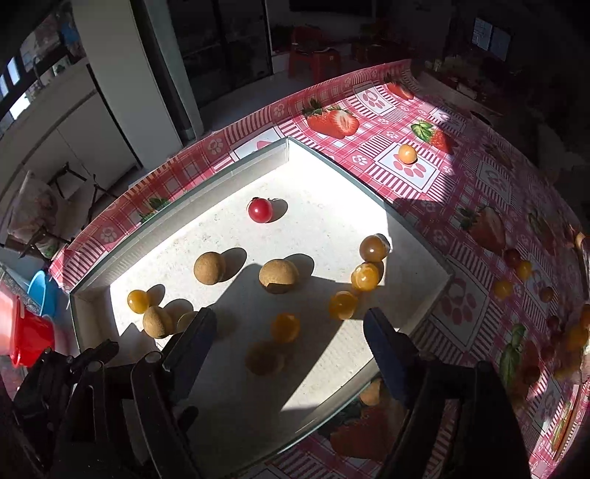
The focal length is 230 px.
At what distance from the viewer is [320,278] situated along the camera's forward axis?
17.9 cm

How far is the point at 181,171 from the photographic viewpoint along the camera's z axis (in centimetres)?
20.8

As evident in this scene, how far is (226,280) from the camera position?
0.181 metres

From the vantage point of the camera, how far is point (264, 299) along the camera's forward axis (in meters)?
0.173

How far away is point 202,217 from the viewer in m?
0.212

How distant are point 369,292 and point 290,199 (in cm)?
11.5

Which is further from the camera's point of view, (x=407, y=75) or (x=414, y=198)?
(x=407, y=75)

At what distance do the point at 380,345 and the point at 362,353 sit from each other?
2.95 inches

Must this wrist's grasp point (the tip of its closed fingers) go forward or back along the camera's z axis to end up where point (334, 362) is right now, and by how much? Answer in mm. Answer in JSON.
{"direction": "forward", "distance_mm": 19}

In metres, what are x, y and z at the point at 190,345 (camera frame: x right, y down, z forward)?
(-0.039, 0.037, 0.079)

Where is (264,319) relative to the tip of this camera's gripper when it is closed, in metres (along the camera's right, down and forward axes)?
(-0.019, 0.015, 0.036)

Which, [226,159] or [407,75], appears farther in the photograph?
[407,75]

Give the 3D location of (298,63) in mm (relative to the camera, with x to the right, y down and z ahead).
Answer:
(84, -1679, 1512)

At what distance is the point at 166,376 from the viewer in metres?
0.063

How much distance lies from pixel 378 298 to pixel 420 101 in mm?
447

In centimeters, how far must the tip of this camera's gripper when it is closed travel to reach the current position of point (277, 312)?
4.1

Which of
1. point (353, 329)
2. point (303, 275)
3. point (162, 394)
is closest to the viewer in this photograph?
point (162, 394)

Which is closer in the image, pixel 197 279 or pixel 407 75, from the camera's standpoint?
pixel 197 279

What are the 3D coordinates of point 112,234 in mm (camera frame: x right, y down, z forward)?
(-185, -18, 184)

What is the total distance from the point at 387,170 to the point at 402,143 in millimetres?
76

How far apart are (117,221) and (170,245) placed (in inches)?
2.65

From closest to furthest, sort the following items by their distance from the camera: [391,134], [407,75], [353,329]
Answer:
[353,329] → [391,134] → [407,75]

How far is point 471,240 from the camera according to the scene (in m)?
0.190

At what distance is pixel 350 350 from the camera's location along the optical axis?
152 millimetres

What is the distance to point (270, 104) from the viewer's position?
223 millimetres

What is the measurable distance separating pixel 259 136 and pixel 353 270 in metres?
0.190

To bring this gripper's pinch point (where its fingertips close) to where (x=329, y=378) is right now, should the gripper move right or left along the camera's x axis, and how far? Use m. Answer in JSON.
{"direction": "right", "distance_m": 0.028}
